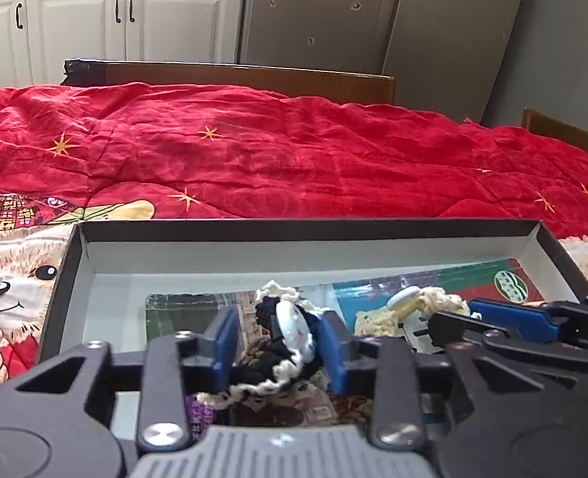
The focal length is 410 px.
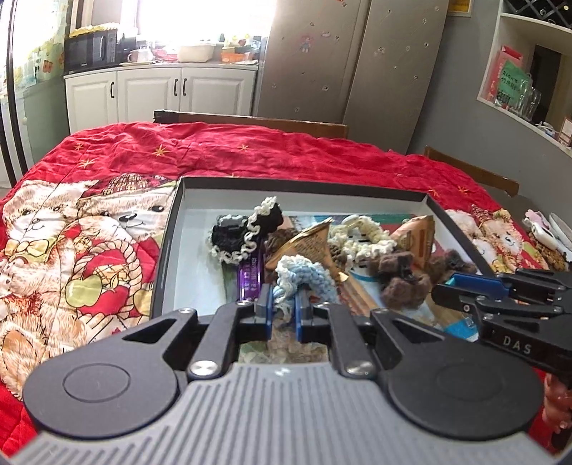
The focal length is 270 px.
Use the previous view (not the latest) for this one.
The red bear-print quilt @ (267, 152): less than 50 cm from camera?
yep
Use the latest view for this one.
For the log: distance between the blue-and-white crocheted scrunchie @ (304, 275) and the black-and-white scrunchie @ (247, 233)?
Approximately 7.6 cm.
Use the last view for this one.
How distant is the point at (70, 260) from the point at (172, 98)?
I'd say 156.3 cm.
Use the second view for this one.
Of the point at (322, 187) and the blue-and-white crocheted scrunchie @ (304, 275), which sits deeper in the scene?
It would be the point at (322, 187).
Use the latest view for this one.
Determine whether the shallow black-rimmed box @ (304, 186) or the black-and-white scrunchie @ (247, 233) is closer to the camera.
The black-and-white scrunchie sits closer.
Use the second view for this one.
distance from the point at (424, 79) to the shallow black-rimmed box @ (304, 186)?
Roughly 140.6 cm in a straight line.
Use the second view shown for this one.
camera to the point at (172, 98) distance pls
141.6 cm, roughly.
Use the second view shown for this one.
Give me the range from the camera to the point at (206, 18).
Roughly 142.6 cm.
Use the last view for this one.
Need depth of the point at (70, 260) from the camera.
Its depth is about 19.1 cm.
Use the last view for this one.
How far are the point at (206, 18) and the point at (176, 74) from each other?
roughly 60.2 cm
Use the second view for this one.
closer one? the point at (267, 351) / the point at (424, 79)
Looks like the point at (267, 351).
